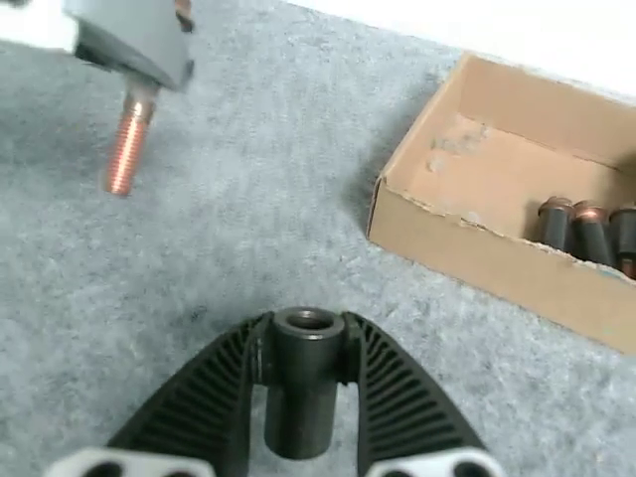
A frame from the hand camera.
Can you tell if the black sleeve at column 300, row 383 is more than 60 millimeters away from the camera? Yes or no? Yes.
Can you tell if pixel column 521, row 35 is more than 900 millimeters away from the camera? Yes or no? No.
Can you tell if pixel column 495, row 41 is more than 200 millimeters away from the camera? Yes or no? Yes.
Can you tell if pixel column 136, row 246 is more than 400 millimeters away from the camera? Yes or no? No.
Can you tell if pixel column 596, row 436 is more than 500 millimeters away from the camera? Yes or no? No.
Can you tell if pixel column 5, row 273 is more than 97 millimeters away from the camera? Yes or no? Yes.
